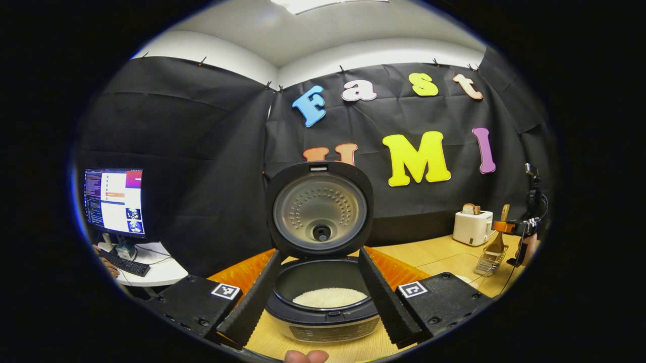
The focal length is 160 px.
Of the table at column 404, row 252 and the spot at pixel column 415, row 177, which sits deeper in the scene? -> My answer is the spot at pixel column 415, row 177.
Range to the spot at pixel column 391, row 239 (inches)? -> About 28 inches from the camera.
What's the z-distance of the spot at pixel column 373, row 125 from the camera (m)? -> Roughly 0.78 metres.
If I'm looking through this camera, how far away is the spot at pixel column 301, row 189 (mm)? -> That's 302 millimetres.
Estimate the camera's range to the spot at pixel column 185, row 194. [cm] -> 58 centimetres or so.
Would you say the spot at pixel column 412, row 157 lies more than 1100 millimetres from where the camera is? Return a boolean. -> False
